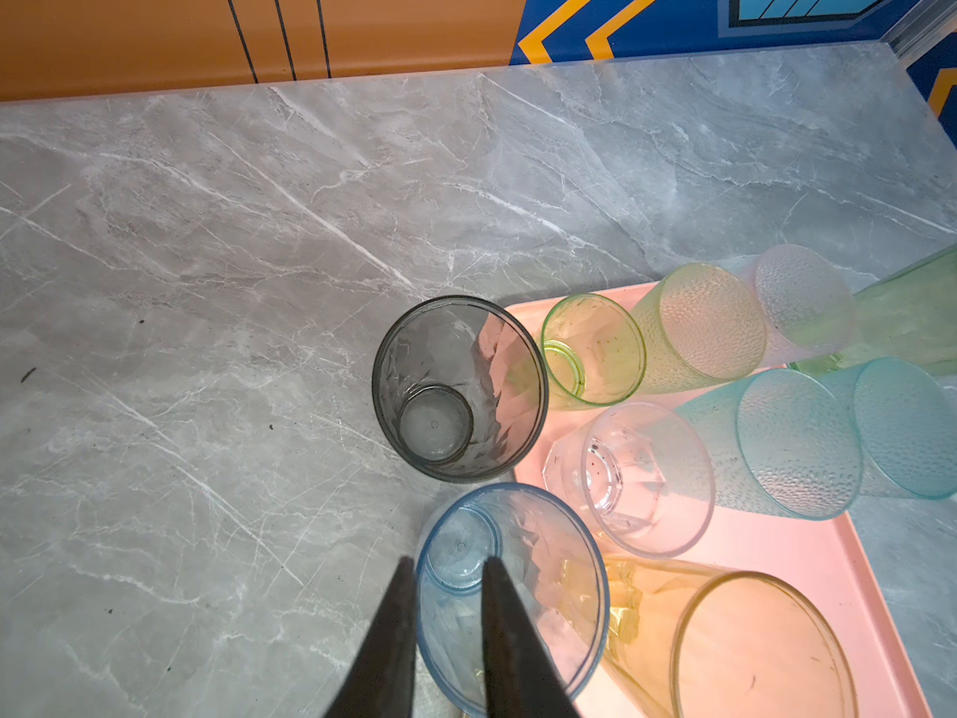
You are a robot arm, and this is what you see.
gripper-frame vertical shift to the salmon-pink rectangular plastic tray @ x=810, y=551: 0.197 meters down
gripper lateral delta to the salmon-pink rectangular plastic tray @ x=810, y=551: 0.293 meters to the right
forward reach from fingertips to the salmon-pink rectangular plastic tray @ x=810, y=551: 0.162 meters
